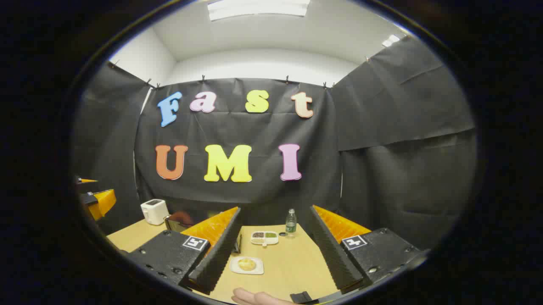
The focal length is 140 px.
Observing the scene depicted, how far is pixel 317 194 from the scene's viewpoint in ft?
3.22

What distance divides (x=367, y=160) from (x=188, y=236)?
94.4 cm

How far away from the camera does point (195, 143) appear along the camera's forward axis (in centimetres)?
91.6

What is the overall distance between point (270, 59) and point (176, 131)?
1.42 metres

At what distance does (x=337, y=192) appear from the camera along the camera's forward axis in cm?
98.7

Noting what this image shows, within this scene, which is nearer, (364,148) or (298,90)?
(364,148)

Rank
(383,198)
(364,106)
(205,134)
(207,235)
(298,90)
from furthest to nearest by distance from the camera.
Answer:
1. (298,90)
2. (205,134)
3. (364,106)
4. (383,198)
5. (207,235)

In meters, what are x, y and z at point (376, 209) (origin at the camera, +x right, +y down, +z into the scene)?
(0.629, 0.376, 0.575)

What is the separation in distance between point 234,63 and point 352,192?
73.82 inches

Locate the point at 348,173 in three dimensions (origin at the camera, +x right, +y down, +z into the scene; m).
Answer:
(0.582, 0.163, 0.913)

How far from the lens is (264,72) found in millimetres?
1220

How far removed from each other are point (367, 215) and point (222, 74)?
188.2 centimetres

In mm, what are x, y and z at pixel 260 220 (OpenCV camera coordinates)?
(-92, 550, 897)

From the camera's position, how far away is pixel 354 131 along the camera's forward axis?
0.86m

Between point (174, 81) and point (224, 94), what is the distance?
754 millimetres

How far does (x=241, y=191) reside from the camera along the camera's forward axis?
3.009 feet

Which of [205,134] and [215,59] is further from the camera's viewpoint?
[215,59]

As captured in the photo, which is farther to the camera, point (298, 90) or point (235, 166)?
point (298, 90)

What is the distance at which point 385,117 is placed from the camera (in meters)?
0.56

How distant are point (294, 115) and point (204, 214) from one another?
1140mm

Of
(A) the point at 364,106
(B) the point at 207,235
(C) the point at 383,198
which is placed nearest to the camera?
(B) the point at 207,235

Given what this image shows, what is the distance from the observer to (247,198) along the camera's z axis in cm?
91.3

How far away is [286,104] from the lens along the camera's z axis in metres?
1.09
